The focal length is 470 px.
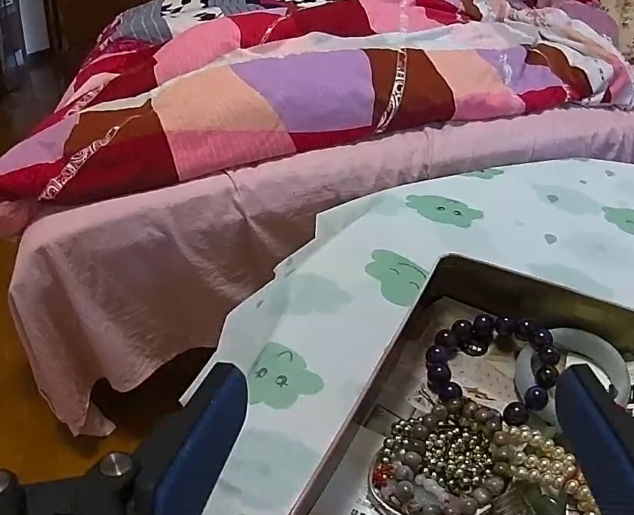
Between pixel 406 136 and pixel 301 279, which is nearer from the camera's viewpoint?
pixel 301 279

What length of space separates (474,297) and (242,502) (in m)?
0.186

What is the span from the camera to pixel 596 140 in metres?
0.925

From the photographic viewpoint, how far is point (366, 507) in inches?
7.50

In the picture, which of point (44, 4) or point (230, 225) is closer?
point (230, 225)

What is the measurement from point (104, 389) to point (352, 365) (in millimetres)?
916

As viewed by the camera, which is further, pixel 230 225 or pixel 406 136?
pixel 406 136

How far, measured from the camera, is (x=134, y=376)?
808mm

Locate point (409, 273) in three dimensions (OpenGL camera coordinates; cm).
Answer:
(6.4, -1.2, -32.1)

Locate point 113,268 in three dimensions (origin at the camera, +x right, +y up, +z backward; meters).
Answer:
(-0.334, -0.019, -0.710)

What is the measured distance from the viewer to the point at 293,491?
7.98 inches

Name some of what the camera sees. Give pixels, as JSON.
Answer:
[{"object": "pale jade bangle", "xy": [607, 355]}]

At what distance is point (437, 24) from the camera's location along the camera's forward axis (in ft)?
3.525

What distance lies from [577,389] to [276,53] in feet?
2.923

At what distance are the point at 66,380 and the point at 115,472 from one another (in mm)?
836

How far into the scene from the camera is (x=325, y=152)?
794mm

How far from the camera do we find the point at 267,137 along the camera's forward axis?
2.502 ft

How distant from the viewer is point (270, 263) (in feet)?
2.596
